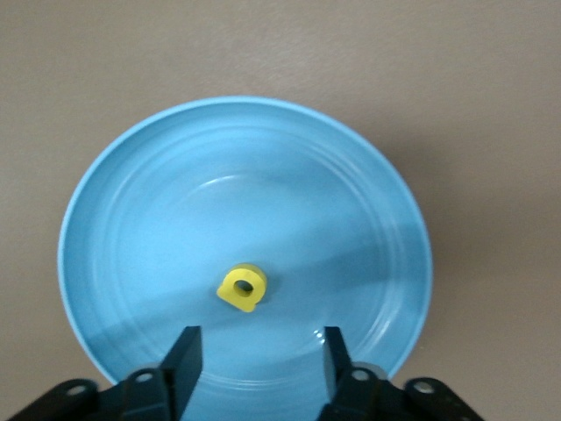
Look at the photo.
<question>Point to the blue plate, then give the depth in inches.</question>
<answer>column 131, row 202, 7.1 inches</answer>
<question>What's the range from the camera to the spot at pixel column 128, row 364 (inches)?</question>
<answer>7.8 inches</answer>
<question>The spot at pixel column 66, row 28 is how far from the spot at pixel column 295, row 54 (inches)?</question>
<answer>4.6 inches</answer>
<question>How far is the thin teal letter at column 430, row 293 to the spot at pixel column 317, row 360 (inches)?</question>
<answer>I don't see the thin teal letter anywhere in the frame.</answer>
